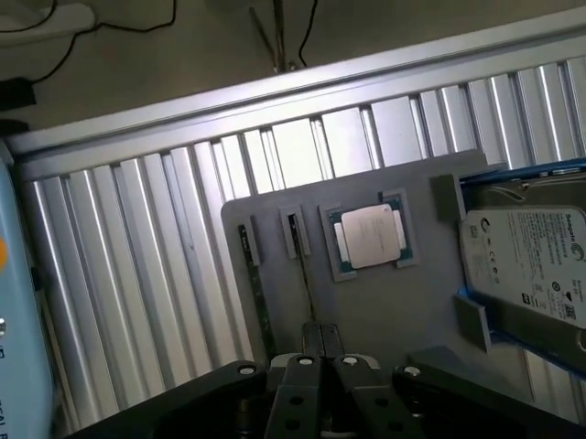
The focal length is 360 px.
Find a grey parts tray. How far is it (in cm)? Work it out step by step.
Pixel: (391, 310)
Endpoints: (246, 317), (463, 275)
Size in pixels = sqrt((463 - 246)^2 + (317 - 275)^2) = 221 px
Real size ≈ 17.1 cm
Depth = focal length * real size / size in pixels = 360 * 17.1 / 221 = 27.9 cm
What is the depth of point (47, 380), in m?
0.25
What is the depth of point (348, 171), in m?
0.28
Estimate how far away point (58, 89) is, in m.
1.13
